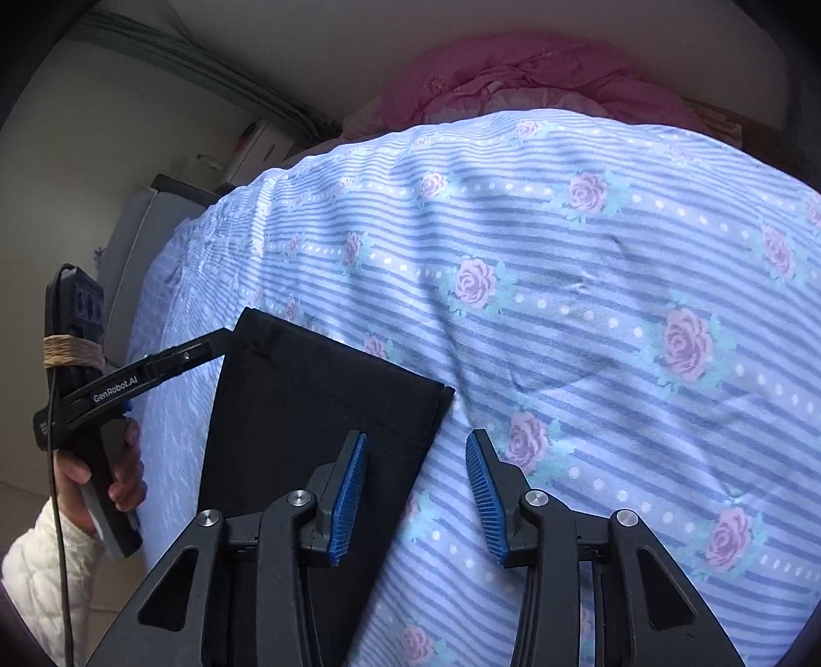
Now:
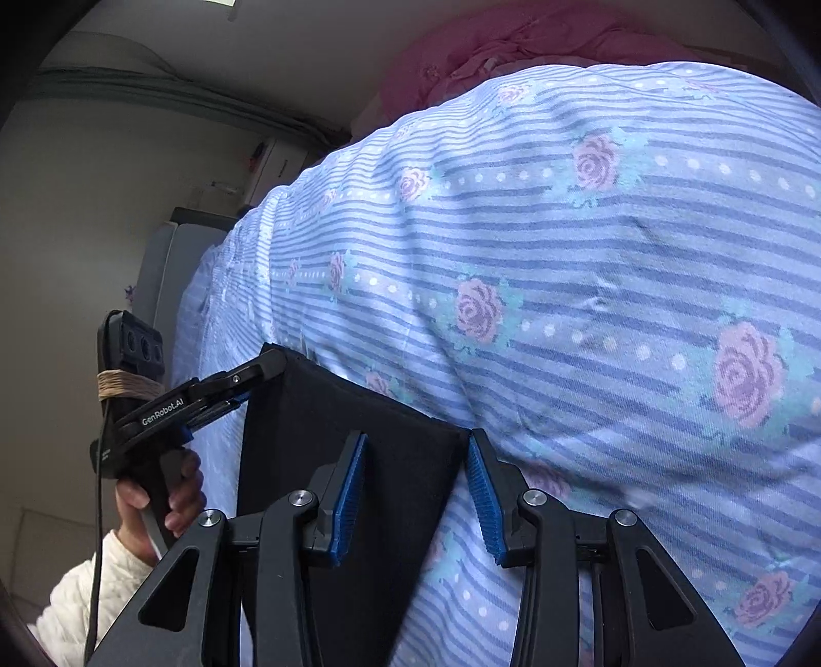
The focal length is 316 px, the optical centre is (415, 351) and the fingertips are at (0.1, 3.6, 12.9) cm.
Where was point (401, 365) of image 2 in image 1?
[400, 327]
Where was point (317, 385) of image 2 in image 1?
[311, 351]
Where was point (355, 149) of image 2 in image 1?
[369, 146]
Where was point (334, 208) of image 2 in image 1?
[350, 194]
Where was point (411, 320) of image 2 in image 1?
[416, 292]
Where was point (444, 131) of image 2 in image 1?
[462, 146]
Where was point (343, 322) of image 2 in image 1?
[350, 292]
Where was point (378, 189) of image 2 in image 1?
[395, 185]
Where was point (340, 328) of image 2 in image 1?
[347, 297]
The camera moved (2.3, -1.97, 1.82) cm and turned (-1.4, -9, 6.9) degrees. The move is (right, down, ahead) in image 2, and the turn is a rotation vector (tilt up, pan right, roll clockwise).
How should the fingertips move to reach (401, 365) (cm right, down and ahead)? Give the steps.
In image 1: (400, 327)
Lens distortion: small
Without the rotation = (400, 327) rotated by (1.4, 9, -6.9) degrees = (446, 318)
Shift in y = 318 − 365 = -47 px
Pixels from centre = 318 − 351 = -33 px
Depth = (focal length × move down − pixels from centre × move ahead) ÷ shift = (316 × (-1.97) − (-33) × 1.82) ÷ (-47) = (-622.52 − (-60.06)) ÷ (-47) = -562.46 ÷ (-47) = 12.0 cm
Right of the camera = (x − centre x) × depth ÷ focal length = (401 − 415) × 12.0 ÷ 316 = -0.5 cm
Down from the camera = (y − centre y) × depth ÷ focal length = (365 − 351) × 12.0 ÷ 316 = 0.5 cm
From the fingertips = (right, down, depth) − fingertips = (-0.5, 0.5, 12.0) − (0.1, 3.6, 12.9) = (-0.6, -3.1, -0.9) cm
Between the fingers? no
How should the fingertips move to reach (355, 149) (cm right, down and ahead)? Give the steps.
In image 1: (369, 146)
Lens distortion: too large to triangulate
Estimated depth ≈ 21.2 cm
Right of the camera ≈ -4.8 cm
Down from the camera ≈ -16.2 cm
From the fingertips = (right, down, depth) − fingertips = (-4.8, -16.2, 21.2) − (0.1, 3.6, 12.9) = (-4.9, -19.8, 8.3) cm
Between the fingers? no
